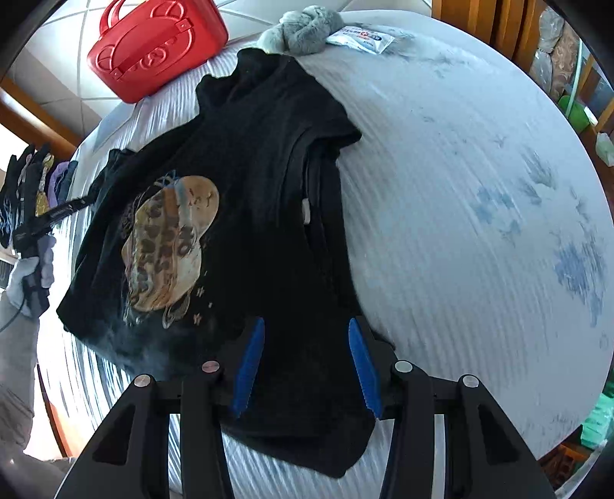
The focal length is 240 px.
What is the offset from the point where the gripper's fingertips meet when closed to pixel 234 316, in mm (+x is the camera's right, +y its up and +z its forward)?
(-54, -9, 40)

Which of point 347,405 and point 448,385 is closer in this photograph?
point 448,385

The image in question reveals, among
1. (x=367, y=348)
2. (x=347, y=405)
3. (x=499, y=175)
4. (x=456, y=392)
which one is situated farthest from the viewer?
(x=499, y=175)

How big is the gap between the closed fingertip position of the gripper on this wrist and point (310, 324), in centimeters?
4.3

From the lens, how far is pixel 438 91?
8.68 inches

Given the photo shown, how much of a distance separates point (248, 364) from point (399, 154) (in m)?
0.226

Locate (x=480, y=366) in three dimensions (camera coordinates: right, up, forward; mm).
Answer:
(154, -95, 145)

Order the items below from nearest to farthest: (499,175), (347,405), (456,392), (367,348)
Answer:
(456,392) → (367,348) → (347,405) → (499,175)

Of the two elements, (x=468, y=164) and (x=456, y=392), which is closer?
(x=456, y=392)

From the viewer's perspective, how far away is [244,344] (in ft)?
0.295

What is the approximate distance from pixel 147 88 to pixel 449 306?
700 mm

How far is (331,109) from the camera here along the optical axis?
8.51 inches

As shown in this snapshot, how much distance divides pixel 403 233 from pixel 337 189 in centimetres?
7.0

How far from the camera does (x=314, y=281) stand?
17.8cm

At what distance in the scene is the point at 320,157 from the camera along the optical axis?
20.5cm

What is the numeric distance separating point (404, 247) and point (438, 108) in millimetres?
197

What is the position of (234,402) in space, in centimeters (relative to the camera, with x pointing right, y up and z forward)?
(-2.2, -4.6, 6.2)

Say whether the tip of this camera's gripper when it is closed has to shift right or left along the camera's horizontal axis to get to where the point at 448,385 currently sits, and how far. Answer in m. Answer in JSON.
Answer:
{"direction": "right", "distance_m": 0.054}

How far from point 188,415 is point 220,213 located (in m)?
0.179

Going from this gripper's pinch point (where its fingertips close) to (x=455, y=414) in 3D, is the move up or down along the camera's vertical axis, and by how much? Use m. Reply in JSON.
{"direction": "down", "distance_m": 0.018}

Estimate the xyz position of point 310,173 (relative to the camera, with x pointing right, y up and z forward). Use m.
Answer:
(0.006, 0.072, 0.196)

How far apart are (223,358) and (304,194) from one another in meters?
0.145

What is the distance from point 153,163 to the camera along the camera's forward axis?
9.45 inches

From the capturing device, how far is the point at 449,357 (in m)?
0.156

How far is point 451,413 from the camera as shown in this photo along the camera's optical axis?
0.190 feet

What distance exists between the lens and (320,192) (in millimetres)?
197
